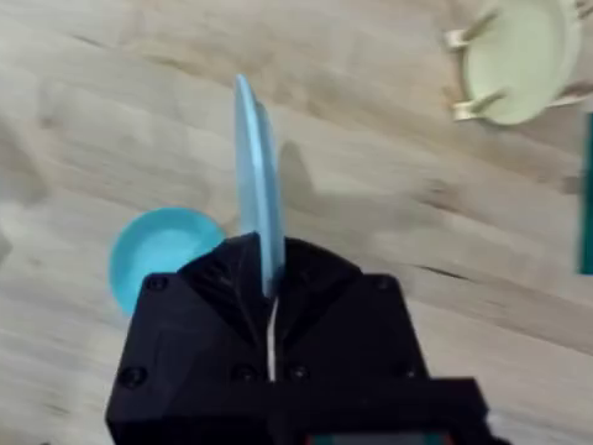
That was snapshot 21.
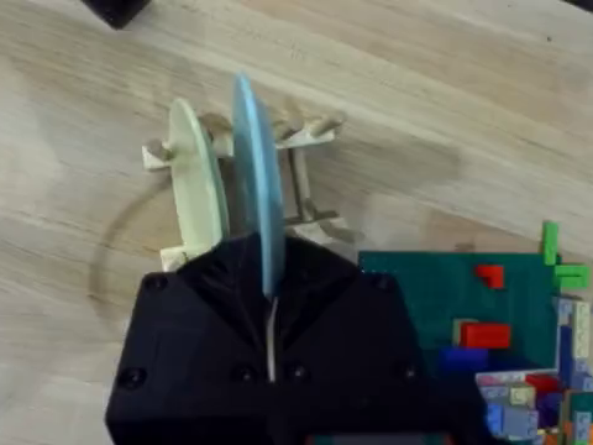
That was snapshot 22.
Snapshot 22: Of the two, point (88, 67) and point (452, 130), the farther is point (452, 130).
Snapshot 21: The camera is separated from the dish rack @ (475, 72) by 43.2 centimeters.
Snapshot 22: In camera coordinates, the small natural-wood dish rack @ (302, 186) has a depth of 31.6 centimeters.
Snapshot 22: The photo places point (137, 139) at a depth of 29.3 centimeters.
